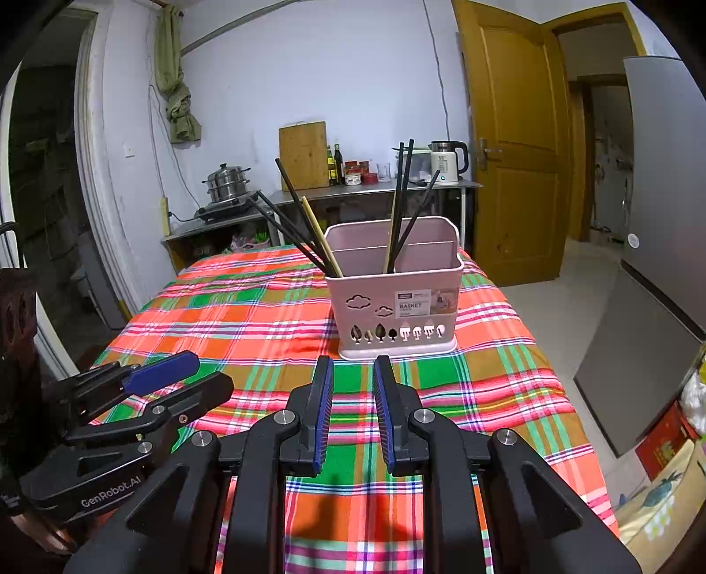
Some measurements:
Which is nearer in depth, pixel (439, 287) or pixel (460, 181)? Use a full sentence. Comparing how far pixel (439, 287) and pixel (460, 181) are from the camera, the nearer is pixel (439, 287).
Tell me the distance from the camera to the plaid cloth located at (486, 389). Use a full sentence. Relative to the camera, the plaid cloth located at (486, 389) sits at a depth of 24.8 cm.
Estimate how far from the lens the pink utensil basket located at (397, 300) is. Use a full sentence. The distance from the camera to the pink utensil basket located at (397, 300) is 27.7 cm.
